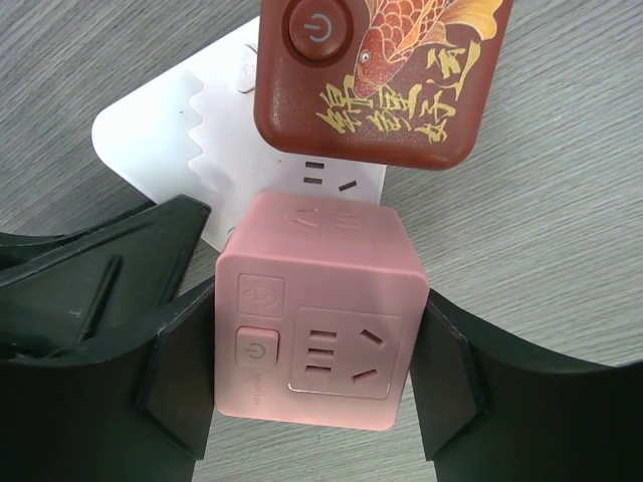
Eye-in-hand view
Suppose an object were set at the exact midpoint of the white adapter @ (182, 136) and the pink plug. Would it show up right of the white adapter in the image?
Yes

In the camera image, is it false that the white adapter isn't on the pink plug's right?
No

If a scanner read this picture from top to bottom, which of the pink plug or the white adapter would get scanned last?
The pink plug

